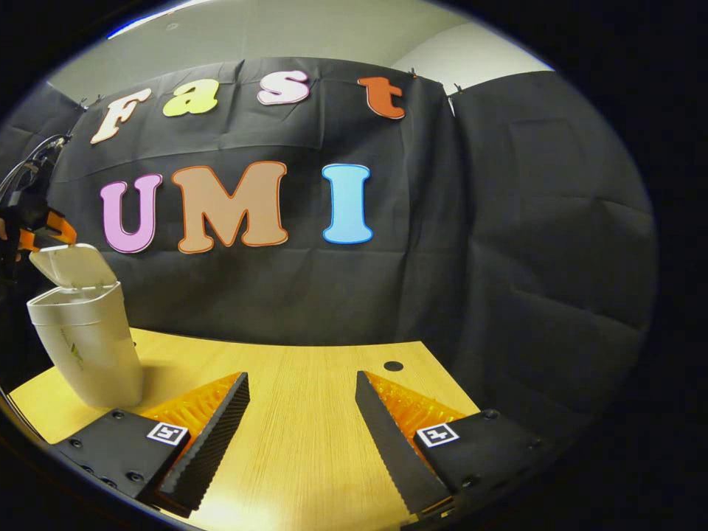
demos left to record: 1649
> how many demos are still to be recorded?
There are 1649 demos left to record.
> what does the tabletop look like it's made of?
Light wood or wood laminate
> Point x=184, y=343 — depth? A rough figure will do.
around 59 cm
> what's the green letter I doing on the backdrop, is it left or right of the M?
The letter I is blue, not green, and it's to the right of the M.
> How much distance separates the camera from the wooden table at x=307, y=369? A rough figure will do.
around 56 cm
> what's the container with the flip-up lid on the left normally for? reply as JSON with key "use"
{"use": "holding trash"}
